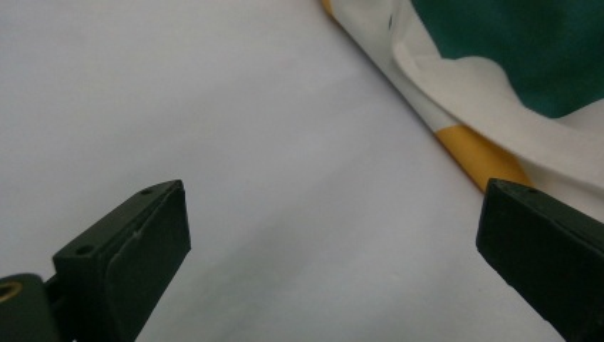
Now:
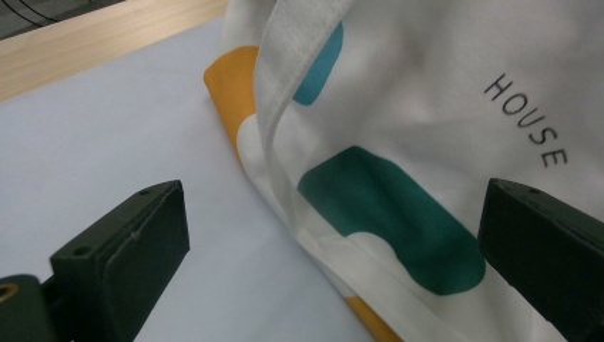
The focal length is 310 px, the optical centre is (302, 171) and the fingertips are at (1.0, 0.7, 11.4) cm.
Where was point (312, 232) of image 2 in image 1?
[412, 49]
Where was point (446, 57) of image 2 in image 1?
out of view
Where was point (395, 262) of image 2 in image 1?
[505, 87]
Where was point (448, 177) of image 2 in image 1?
out of view
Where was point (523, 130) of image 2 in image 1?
out of view
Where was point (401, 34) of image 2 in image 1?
out of view
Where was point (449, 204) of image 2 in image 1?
out of view
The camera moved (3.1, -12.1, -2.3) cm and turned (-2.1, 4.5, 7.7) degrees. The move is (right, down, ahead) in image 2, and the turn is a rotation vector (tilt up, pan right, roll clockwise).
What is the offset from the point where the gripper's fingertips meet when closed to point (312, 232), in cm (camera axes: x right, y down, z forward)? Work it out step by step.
In image 1: (412, 49)
Lens distortion: small
With the camera's turn undone = (412, 49) rotated by (2.1, -4.5, -7.7) degrees = (369, 27)
Parallax in y = 27 - 232 = -205 px
Pixels from centre = 27 - 171 = -144 px
Depth = (focal length * move down - pixels from centre * move ahead) / parallax = (310 * (-12.1) - (-144) * (-2.3)) / (-205) = (-3751 - 331.2) / (-205) = -4082.2 / (-205) = 19.9 cm
Right of the camera = (x - centre x) * depth / focal length = (312 - 302) * 19.9 / 310 = 0.6 cm
Down from the camera = (y - centre y) * depth / focal length = (232 - 171) * 19.9 / 310 = 3.9 cm
From the fingertips = (right, down, depth) - fingertips = (0.6, 3.9, 19.9) - (1.0, 0.7, 11.4) = (-0.4, 3.2, 8.5) cm
Would closing now pinch that exact spot? no
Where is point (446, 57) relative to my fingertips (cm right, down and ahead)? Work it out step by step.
In image 1: out of view, so can't triangulate
Depth by eye ≈ 12.0 cm
Right of the camera = (x - centre x) * depth / focal length = (446 - 302) * 12.0 / 310 = 5.6 cm
Down from the camera = (y - centre y) * depth / focal length = (57 - 171) * 12.0 / 310 = -4.4 cm
From the fingertips = (right, down, depth) - fingertips = (5.6, -4.4, 12.0) - (1.0, 0.7, 11.4) = (4.6, -5.1, 0.6) cm
Would closing now pinch that exact spot? no
